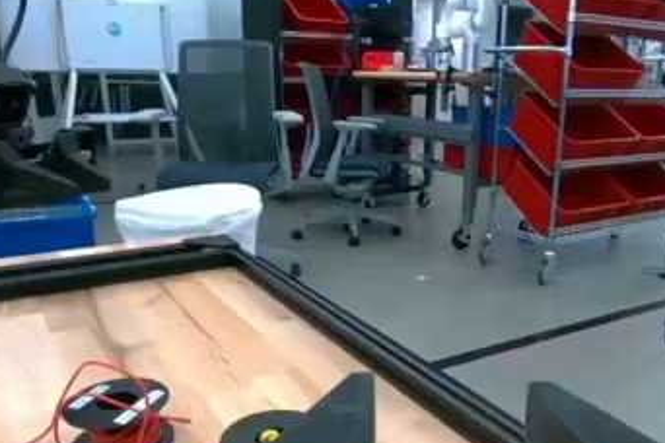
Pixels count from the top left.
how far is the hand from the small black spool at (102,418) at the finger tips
35.7 cm from the fingertips.

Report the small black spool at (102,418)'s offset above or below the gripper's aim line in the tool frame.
Shift 15.7 cm down.

